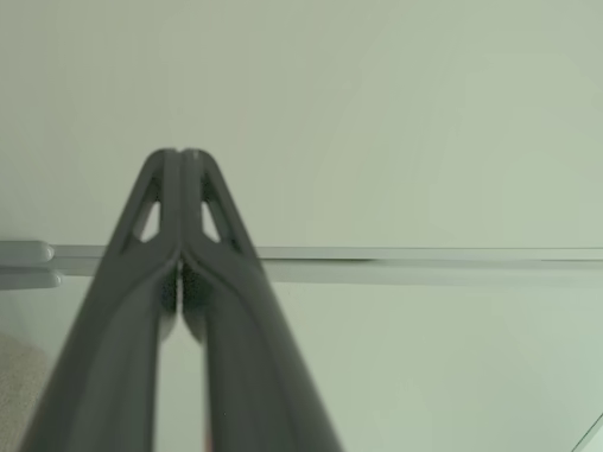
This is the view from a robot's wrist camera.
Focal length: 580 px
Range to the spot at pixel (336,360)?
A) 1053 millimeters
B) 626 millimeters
A)

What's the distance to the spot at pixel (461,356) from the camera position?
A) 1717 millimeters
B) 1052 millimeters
B)

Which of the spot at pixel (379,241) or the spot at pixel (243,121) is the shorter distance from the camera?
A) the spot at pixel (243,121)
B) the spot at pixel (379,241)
A)

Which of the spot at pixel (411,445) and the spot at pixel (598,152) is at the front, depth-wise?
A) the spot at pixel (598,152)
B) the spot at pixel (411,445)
A)

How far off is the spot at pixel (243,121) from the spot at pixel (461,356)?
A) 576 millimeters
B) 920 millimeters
A)

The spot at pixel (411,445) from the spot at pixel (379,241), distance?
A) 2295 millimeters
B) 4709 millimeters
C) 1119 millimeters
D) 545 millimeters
D)

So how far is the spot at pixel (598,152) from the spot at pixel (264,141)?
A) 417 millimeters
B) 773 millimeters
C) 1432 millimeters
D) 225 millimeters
A)

